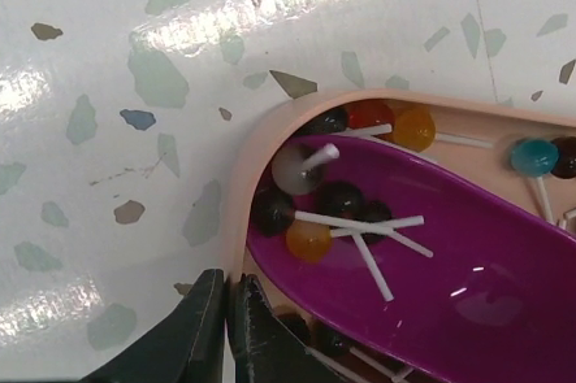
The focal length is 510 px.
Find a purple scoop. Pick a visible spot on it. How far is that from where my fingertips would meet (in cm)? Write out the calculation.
Where the fingertips would meet: pixel (231, 282), depth ≈ 14.8 cm
Purple scoop: pixel (512, 305), depth ≈ 16.7 cm
Ahead = object depth − fingertip depth = 16.7 − 14.8 = 1.9 cm
Right of the fingertips ≈ 9.2 cm
Down from the fingertips ≈ 1.1 cm
Distance = √(ahead² + right² + down²) = √(1.9² + 9.2² + 1.1²) = 9.5 cm
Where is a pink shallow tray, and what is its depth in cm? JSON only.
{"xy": [498, 123], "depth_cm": 18.3}
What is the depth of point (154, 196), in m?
0.17
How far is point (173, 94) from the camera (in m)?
0.17
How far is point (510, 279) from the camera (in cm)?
16.6
